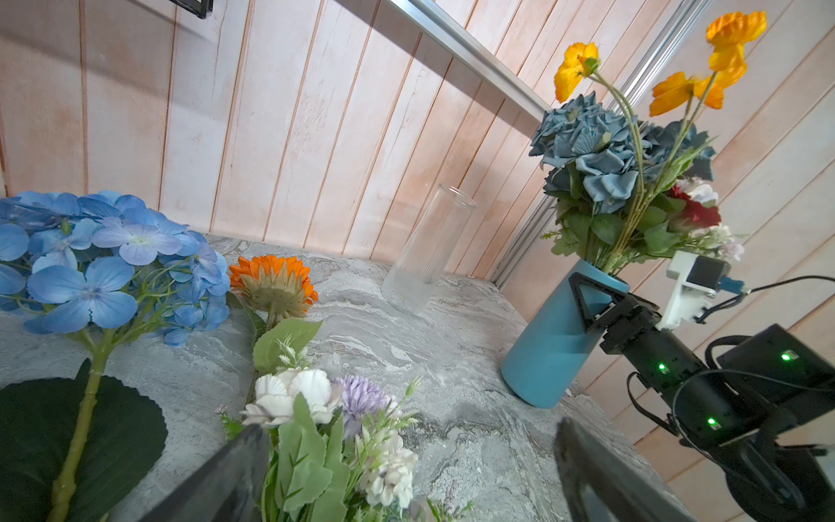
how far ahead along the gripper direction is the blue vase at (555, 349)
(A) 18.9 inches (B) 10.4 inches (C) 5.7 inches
B
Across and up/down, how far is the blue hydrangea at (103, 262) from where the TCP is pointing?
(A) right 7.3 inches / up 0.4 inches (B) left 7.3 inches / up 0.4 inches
B
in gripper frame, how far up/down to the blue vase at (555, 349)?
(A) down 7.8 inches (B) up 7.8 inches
A
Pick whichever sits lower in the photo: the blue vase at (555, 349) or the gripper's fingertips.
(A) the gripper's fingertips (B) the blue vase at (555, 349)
A
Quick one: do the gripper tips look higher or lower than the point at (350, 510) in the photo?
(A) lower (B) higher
B
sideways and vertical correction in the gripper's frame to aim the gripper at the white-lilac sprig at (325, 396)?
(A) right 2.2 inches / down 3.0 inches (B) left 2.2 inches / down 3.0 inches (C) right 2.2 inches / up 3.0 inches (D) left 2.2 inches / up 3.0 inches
B
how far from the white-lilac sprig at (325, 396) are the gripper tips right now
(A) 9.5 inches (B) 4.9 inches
B
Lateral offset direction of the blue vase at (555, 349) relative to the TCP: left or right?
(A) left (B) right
B
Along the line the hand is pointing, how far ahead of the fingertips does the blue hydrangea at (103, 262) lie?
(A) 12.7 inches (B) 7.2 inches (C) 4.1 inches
C
